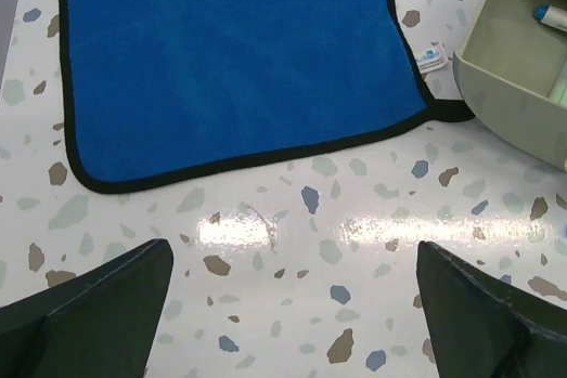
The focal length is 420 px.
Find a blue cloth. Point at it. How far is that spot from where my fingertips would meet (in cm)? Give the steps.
Where the fingertips would meet: pixel (292, 248), depth ~ 14.8 cm
Blue cloth: pixel (230, 40), depth ~ 35.2 cm
Ahead = object depth - fingertip depth = 35.2 - 14.8 = 20.4 cm
Right of the fingertips ~ -6.3 cm
Down from the fingertips ~ -14.0 cm
Distance = sqrt(ahead**2 + right**2 + down**2) = sqrt(20.4**2 + (-6.3)**2 + (-14.0)**2) = 25.5 cm
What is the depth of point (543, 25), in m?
0.328
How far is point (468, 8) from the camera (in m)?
0.369
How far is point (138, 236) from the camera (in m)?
0.316
